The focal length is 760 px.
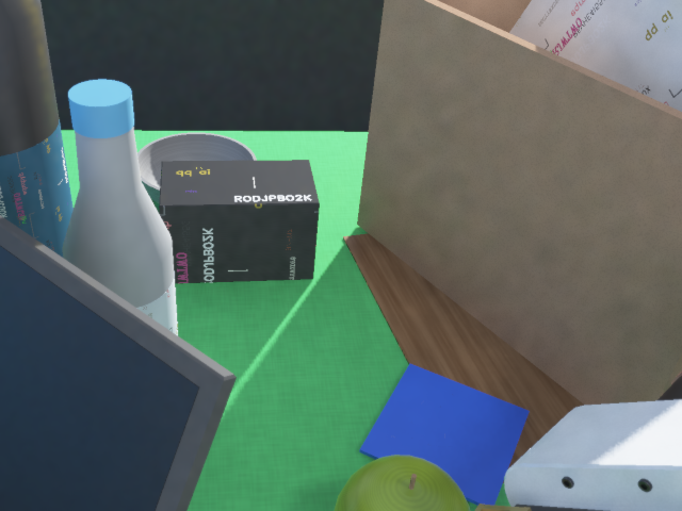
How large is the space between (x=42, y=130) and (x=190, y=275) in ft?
0.59

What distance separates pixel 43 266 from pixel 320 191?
43.0cm

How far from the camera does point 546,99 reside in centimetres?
48.2

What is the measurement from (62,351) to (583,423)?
0.23m

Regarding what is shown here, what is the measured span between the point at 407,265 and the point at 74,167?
343 millimetres

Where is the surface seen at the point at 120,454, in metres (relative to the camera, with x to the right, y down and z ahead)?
(-0.090, 0.081, 0.307)

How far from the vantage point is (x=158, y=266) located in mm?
411

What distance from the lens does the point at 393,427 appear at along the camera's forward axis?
1.661ft

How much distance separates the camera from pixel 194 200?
1.872ft

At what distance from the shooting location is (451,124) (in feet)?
1.82

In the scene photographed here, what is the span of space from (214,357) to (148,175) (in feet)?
0.76

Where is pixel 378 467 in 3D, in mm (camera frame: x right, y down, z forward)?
(20, 114, 407)

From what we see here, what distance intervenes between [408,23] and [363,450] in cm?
30.6

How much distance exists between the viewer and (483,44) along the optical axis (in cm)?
50.8

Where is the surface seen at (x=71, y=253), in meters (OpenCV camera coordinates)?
(-0.144, -0.001, 0.401)

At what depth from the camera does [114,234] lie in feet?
1.28

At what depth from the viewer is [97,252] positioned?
394mm

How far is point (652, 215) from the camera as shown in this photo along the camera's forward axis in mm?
449
